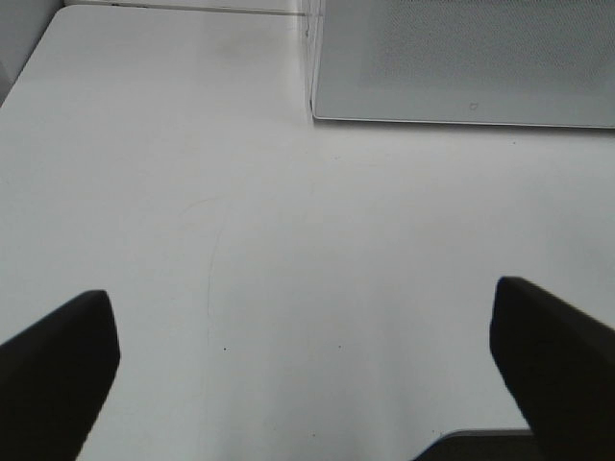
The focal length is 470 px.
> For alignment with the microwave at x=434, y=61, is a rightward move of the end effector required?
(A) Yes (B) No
A
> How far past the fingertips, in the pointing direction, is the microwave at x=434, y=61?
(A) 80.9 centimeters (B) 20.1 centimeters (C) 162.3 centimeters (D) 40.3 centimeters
D
